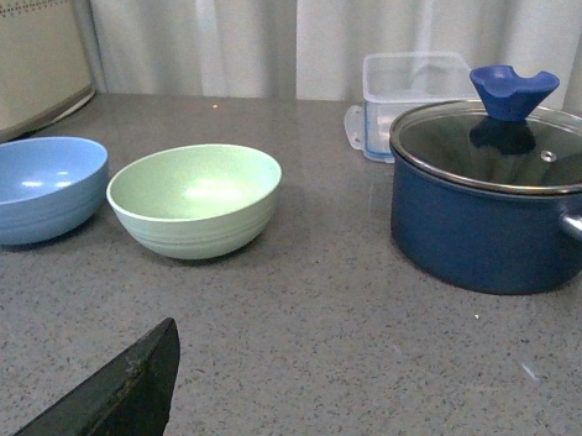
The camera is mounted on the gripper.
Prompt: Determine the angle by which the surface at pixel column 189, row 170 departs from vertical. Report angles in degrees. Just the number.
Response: 22

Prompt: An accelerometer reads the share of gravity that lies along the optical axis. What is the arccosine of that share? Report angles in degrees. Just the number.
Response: 60

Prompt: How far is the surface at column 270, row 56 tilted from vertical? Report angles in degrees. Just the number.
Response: 2

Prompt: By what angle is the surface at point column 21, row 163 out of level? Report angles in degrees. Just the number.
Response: 68

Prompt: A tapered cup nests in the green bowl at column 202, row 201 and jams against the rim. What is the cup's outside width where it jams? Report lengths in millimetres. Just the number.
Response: 121

